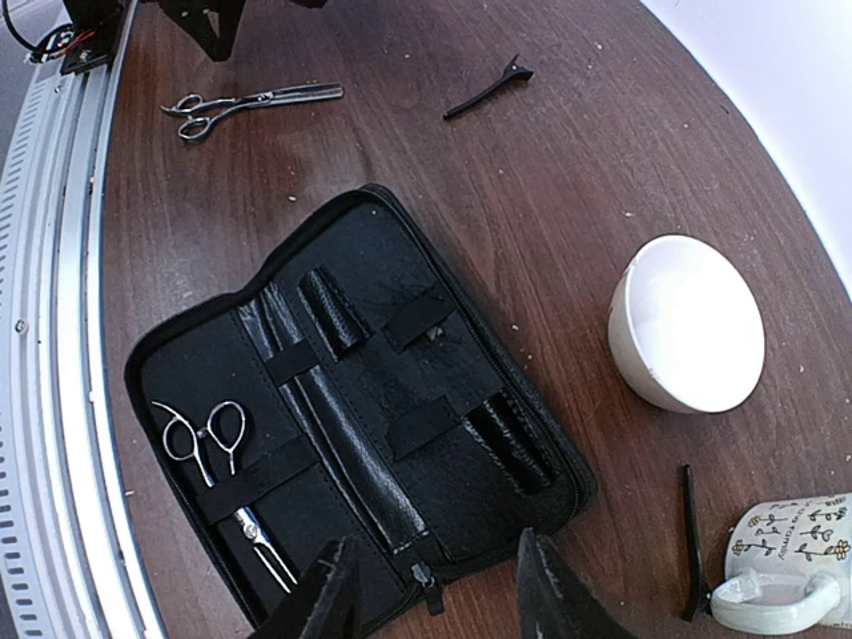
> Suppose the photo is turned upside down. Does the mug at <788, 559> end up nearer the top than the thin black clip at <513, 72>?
yes
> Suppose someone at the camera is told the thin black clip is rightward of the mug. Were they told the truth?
no
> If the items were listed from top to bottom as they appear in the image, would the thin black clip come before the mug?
yes
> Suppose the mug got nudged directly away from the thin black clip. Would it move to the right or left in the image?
right
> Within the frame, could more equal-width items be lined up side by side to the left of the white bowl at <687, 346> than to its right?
yes
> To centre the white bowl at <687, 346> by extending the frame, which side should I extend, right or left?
right
